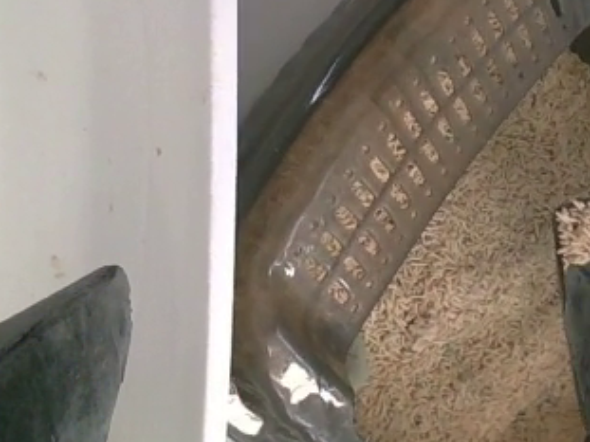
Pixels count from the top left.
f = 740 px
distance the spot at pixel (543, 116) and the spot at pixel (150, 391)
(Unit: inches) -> 9.2 in
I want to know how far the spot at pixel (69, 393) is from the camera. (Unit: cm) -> 12.3 cm
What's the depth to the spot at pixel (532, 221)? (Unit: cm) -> 37.4 cm
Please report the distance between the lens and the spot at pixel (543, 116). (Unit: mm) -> 364 mm
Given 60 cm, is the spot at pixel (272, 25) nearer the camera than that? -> yes
